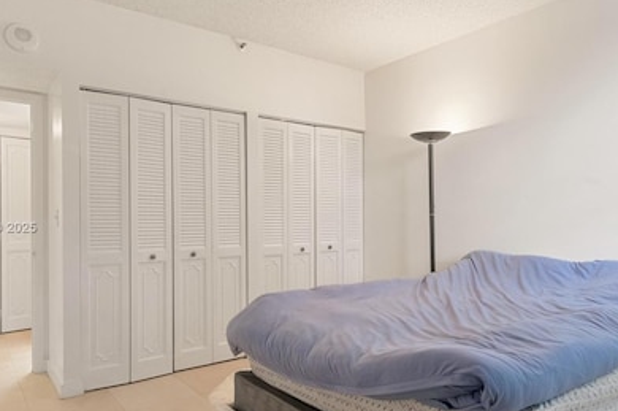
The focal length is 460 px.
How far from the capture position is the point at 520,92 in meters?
3.22

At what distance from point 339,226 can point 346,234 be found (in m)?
0.11

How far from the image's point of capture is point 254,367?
2095 millimetres

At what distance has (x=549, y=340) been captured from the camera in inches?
48.6

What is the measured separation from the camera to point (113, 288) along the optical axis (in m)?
3.24

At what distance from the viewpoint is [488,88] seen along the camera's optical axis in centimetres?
342

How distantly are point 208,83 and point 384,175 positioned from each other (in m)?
1.76

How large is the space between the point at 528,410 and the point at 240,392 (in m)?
1.40

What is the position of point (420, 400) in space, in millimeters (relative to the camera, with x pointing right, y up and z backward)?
(294, -510, -1162)

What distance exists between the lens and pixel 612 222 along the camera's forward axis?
2685mm

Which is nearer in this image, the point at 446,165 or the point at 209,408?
the point at 209,408

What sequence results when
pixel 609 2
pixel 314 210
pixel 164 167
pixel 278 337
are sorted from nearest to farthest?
pixel 278 337
pixel 609 2
pixel 164 167
pixel 314 210

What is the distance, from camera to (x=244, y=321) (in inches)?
81.0

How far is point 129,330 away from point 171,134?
4.70 ft

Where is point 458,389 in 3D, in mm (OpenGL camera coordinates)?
(359, -440, -1057)

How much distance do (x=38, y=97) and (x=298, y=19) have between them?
1.97 metres

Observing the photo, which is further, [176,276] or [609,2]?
[176,276]

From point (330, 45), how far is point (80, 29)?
6.00ft

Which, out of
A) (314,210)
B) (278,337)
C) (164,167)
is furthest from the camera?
(314,210)

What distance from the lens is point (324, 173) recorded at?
425 centimetres

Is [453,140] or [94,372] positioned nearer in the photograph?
[94,372]

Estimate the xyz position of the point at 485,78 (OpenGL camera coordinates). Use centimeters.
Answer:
(134, 95, -345)

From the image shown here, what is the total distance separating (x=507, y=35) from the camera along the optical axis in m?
3.31
